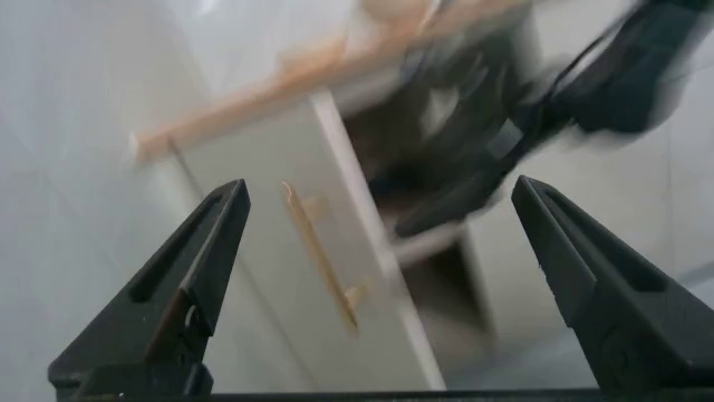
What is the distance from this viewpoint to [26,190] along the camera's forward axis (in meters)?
0.313

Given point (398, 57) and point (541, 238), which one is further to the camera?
point (398, 57)

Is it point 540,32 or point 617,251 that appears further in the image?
point 540,32

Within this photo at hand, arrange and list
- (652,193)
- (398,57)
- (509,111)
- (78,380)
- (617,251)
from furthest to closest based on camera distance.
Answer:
(652,193), (398,57), (509,111), (617,251), (78,380)

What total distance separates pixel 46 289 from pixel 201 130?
305 mm

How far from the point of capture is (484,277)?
71.4 centimetres

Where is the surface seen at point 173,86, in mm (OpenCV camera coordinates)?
(-374, -244, 735)

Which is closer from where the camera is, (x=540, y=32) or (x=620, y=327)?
(x=620, y=327)

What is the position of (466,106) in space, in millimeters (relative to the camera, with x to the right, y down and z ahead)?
(91, -81, 293)

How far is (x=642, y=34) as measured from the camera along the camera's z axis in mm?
268

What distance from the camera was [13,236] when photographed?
287 mm

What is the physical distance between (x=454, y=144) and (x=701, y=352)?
0.248m

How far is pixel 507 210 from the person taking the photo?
2.201ft

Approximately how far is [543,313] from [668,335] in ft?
2.669

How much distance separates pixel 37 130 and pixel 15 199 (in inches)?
3.56

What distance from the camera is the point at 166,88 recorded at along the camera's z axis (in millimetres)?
700

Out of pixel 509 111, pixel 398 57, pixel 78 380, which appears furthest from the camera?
pixel 398 57

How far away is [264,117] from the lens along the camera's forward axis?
55.1 centimetres

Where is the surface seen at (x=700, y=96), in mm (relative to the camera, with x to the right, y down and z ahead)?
(649, -204, 664)

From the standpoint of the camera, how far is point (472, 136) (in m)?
0.288

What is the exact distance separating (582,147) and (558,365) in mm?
511

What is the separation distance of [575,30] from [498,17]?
14.3cm

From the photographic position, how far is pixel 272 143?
1.856ft
